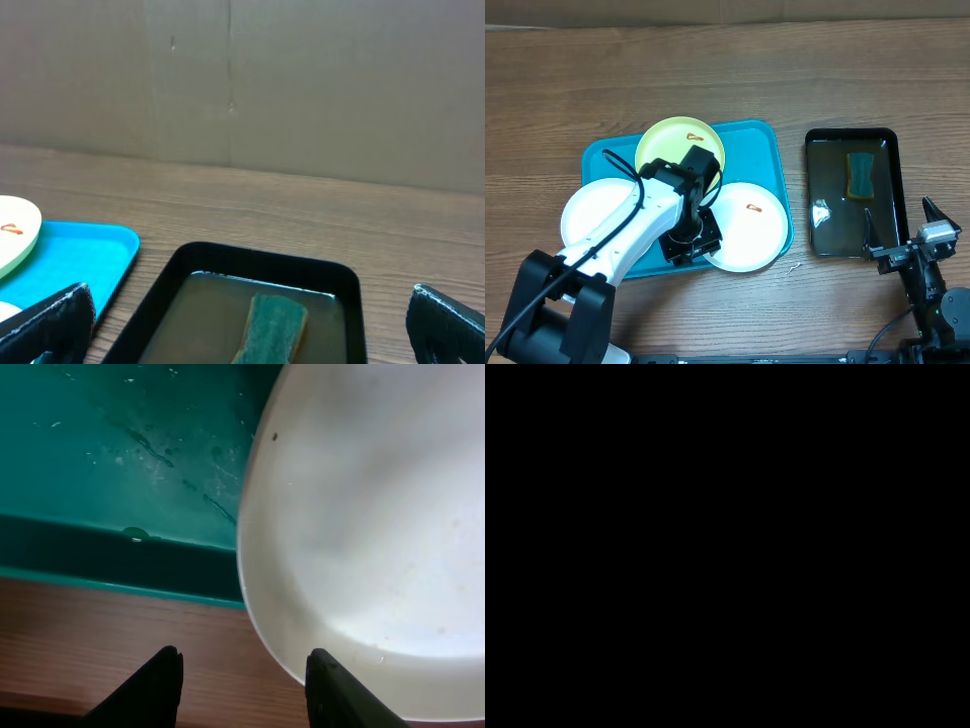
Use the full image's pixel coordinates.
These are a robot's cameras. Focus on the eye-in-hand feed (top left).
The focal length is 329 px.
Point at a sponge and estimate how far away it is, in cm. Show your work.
Location: (273, 322)
Edge pixels: (246, 326), (299, 342)
Size in pixels = √((299 - 246)² + (342 - 326)²) = 55 px
Real size ≈ 4.6 cm
Distance from the camera = focal length · real size / size in pixels = 329 · 4.6 / 55 = 27.5 cm
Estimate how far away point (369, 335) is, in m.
0.306
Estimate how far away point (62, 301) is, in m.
0.081
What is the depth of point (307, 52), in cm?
53.2
